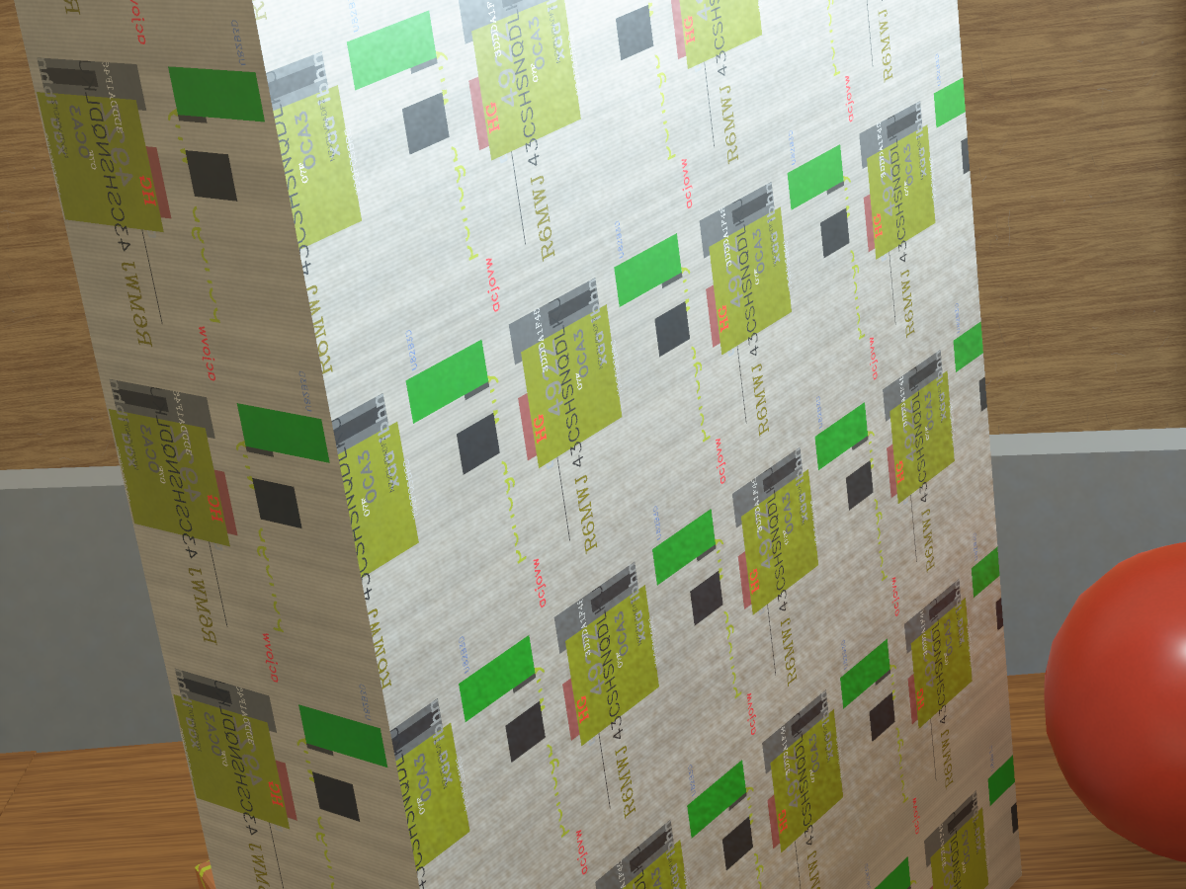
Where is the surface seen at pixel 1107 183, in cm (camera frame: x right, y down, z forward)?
(60.7, -30.8, 282.0)

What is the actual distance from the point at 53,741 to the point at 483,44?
72.1cm

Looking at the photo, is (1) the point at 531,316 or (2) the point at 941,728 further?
(2) the point at 941,728

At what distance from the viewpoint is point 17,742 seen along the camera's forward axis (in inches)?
41.07

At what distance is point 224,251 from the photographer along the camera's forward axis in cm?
36.4

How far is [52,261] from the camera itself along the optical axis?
2.941 meters

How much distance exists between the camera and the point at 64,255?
2.937 m

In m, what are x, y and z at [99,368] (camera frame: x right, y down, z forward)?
(-0.082, -0.012, 0.395)

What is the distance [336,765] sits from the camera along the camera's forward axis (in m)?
0.397

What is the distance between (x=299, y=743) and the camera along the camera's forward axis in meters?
0.401

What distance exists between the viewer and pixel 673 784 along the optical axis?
0.450m

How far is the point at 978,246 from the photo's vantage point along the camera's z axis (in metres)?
2.860

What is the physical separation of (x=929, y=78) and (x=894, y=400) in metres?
0.066

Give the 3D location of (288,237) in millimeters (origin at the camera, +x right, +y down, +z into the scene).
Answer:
(-45, -31, 354)

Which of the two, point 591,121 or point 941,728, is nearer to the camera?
point 591,121

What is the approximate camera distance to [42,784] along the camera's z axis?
679mm

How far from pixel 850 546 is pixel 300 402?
6.25 inches

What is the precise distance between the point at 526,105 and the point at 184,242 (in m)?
0.061

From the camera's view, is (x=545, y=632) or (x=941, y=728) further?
(x=941, y=728)

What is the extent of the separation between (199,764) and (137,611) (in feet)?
1.943
